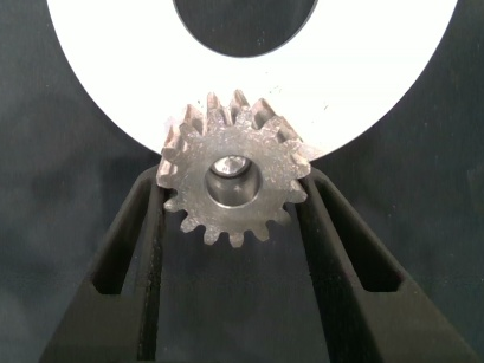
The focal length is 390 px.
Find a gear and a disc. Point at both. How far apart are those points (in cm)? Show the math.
Gear: at (263, 159), depth ≈ 10.1 cm
Disc: at (331, 80), depth ≈ 13.6 cm
Gap in the image plane ≈ 4.4 cm
Depth gap = 13.6 − 10.1 = 3.5 cm
Straight-line distance = √(gap in the image plane² + depth gap²) = √(4.4² + 3.5²) = 5.6 cm
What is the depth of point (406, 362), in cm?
6.4
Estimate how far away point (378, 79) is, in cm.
13.5
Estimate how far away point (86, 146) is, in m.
0.162
